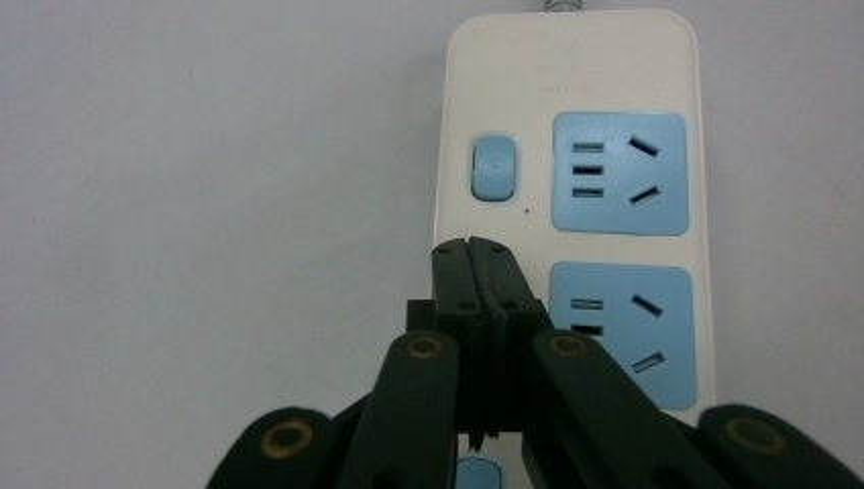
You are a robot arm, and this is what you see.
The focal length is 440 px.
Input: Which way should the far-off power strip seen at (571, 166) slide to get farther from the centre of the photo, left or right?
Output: right
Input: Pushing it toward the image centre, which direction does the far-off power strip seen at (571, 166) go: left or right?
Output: left
